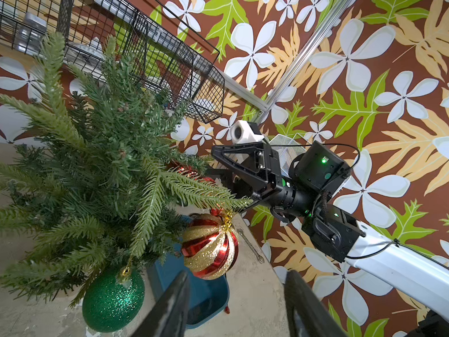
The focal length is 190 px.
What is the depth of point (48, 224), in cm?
18.6
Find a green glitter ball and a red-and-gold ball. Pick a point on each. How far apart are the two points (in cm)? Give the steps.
Green glitter ball: at (112, 301), depth ≈ 18.9 cm
Red-and-gold ball: at (209, 245), depth ≈ 21.7 cm
Difference across the image ≈ 9.9 cm
Depth difference = 21.7 - 18.9 = 2.8 cm
Distance = √(difference across the image² + depth difference²) = √(9.9² + 2.8²) = 10.3 cm
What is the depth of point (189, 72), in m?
0.583
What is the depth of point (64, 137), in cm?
17.8
